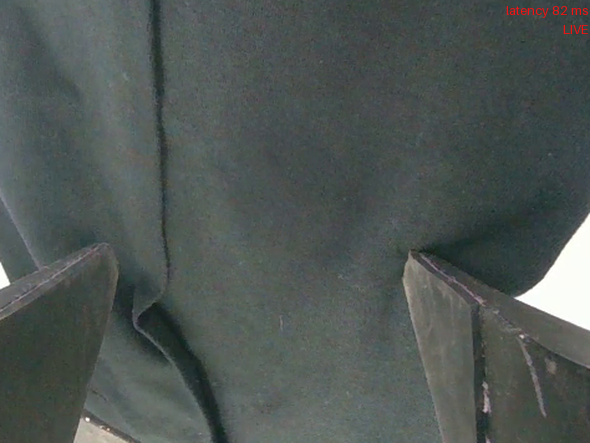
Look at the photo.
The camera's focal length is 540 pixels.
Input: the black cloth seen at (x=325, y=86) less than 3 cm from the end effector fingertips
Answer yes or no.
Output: no
